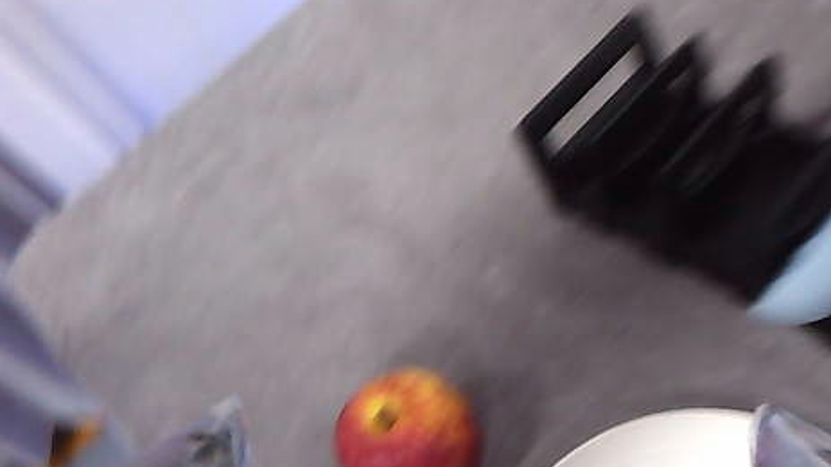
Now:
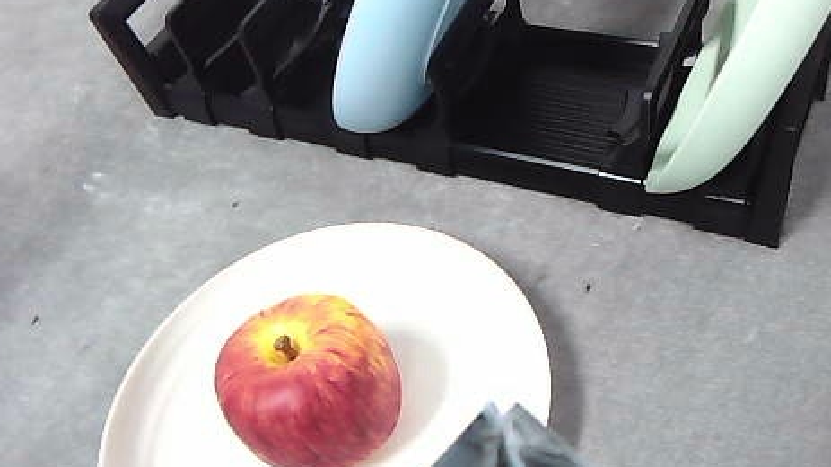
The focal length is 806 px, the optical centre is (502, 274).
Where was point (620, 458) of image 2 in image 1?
out of view
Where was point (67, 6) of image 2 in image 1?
[484, 71]
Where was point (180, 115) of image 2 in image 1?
[579, 218]
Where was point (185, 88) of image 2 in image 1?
[590, 197]
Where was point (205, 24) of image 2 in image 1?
[620, 140]
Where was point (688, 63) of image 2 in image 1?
out of view
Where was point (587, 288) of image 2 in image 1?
out of view
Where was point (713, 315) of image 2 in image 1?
out of view
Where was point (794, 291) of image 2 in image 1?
out of view
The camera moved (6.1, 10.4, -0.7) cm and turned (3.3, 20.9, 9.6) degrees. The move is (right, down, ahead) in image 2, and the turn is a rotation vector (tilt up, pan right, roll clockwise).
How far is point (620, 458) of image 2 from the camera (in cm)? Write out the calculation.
Same point in image 1: out of view, so can't triangulate
Estimated depth ≈ 34.4 cm
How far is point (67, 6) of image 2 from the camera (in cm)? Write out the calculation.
Same point in image 1: (484, 71)
Lens distortion: small
Without the rotation = (484, 71) rotated by (-3.3, -20.9, -9.6) degrees = (143, 137)
Shift in y = 137 − 6 = 131 px
Pixels from centre = 137 − 274 = -137 px
Depth = (focal length × move down − pixels from centre × move ahead) ÷ shift = (806 × 10.4 − (-137) × (-0.7)) ÷ 131 = (8382.4 − 95.9) ÷ 131 = 8286.5 ÷ 131 = 63.3 cm
